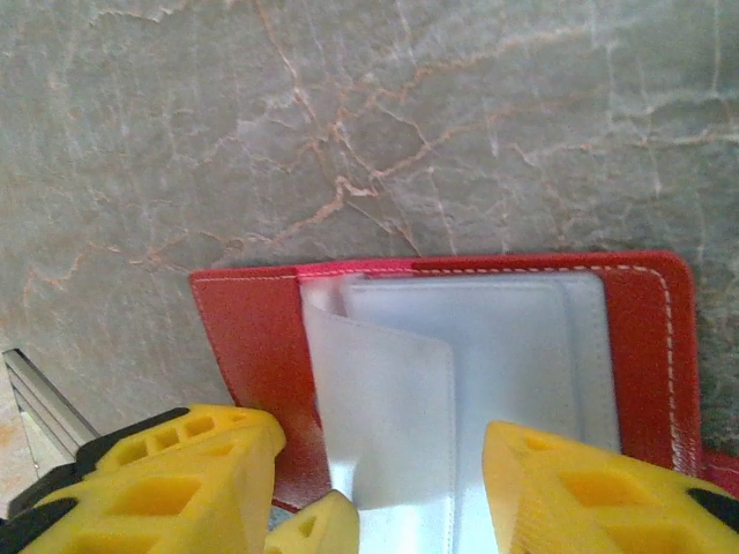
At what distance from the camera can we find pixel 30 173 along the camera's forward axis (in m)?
0.28

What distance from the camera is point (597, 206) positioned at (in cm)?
8.7

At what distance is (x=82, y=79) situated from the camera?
20.3 cm

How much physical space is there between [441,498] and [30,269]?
0.36 metres

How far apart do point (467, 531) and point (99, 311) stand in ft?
0.81

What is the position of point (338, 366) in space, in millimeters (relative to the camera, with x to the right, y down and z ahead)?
(-11, 28, 135)

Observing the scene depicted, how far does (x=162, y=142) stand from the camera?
6.95 inches

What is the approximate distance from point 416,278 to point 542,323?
33mm

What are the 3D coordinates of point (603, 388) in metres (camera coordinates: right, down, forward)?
(0.047, 0.024, 0.092)

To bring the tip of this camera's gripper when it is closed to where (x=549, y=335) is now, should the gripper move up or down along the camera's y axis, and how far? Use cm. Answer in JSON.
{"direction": "up", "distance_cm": 2.2}

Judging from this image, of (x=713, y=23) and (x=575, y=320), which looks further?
(x=575, y=320)

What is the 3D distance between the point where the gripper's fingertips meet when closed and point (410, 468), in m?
0.04

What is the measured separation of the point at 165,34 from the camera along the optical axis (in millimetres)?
156

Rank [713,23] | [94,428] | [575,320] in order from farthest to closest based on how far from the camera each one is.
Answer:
[94,428]
[575,320]
[713,23]

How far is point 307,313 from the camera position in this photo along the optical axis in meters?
0.14

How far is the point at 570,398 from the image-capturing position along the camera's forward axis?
3.75 inches

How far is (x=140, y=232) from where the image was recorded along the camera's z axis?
20.9cm

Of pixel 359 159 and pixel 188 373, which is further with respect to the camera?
pixel 188 373

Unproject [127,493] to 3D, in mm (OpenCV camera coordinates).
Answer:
(-37, 33, 68)

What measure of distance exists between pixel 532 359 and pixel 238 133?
4.45 inches

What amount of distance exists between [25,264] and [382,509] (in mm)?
348

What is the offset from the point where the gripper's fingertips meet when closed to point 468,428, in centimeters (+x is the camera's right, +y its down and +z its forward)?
(2.3, 0.4, 2.0)

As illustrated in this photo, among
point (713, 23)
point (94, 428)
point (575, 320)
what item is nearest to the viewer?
point (713, 23)

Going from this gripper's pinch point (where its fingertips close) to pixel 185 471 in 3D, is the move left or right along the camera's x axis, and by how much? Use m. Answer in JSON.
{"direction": "left", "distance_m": 0.030}

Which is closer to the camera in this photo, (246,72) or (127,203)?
(246,72)

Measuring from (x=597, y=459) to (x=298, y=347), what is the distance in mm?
100

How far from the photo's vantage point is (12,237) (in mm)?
345
